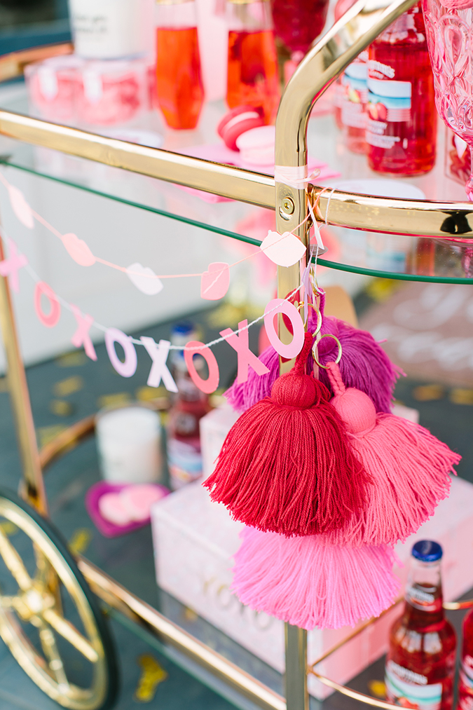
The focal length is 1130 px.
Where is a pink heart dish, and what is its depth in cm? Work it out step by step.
Pixel: (121, 505)
Endpoints: (88, 512), (168, 493)
Apparent span = √((168 − 88)² + (512 − 493)²) = 82 px
Real span ≈ 11.2 cm
Depth = focal length × real span ÷ apparent span = 1130 × 11.2 ÷ 82 = 154.3 cm
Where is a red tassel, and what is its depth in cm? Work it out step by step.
Pixel: (290, 460)
Endpoints: (285, 535), (307, 333)
Apparent span = √((307 − 285)² + (535 − 333)²) = 203 px
Real span ≈ 13.5 cm
Depth = focal length × real span ÷ apparent span = 1130 × 13.5 ÷ 203 = 75.1 cm
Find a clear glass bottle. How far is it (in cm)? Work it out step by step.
Pixel: (186, 421)
Endpoints: (184, 485), (188, 324)
Apparent span = √((188 − 184)² + (485 − 324)²) = 161 px
Real span ≈ 21.3 cm
Depth = focal length × real span ÷ apparent span = 1130 × 21.3 ÷ 161 = 149.5 cm
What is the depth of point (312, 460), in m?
0.743
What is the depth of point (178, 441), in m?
1.491
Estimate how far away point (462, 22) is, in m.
0.726
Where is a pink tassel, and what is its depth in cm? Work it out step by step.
Pixel: (389, 470)
Endpoints: (334, 364), (408, 535)
Apparent span = √((408 − 334)² + (535 − 364)²) = 186 px
Real span ≈ 12.8 cm
Depth = focal length × real span ÷ apparent span = 1130 × 12.8 ÷ 186 = 77.8 cm
